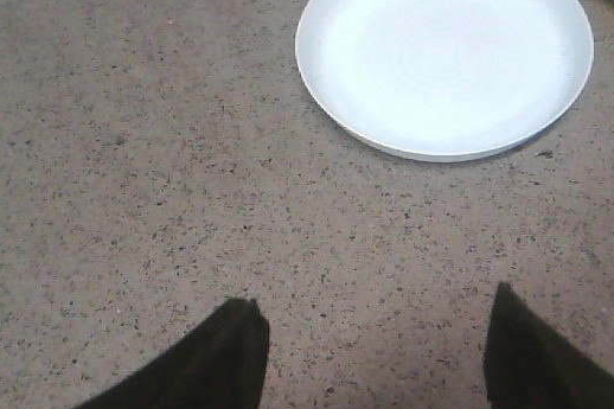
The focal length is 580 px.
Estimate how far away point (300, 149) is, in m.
0.35
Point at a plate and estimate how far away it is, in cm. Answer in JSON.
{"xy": [442, 56], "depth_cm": 37.8}
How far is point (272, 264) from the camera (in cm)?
31.1
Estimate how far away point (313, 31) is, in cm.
37.9
